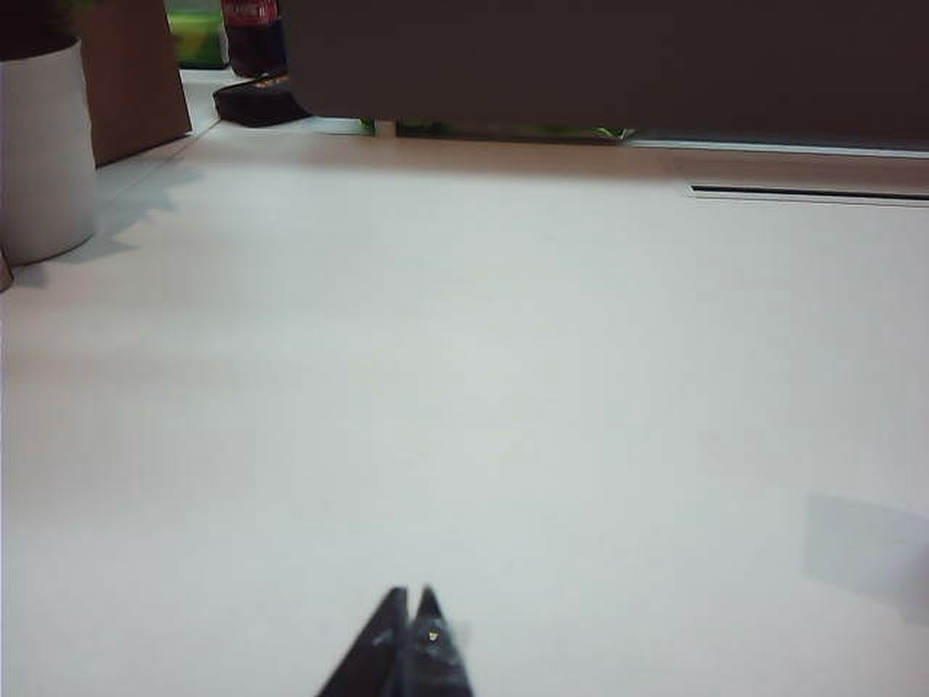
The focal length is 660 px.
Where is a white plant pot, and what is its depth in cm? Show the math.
Location: (47, 174)
Edges: (47, 54), (47, 257)
Size in the image = 257 - 54 = 203 px
Actual size ≈ 14.0 cm
Distance = focal length · actual size / size in the image = 660 · 14.0 / 203 = 45.5 cm
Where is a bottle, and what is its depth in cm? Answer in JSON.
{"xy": [250, 61], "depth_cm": 95.1}
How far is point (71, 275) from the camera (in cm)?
46.3
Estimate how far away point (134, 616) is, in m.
0.245
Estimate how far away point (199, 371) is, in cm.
37.2
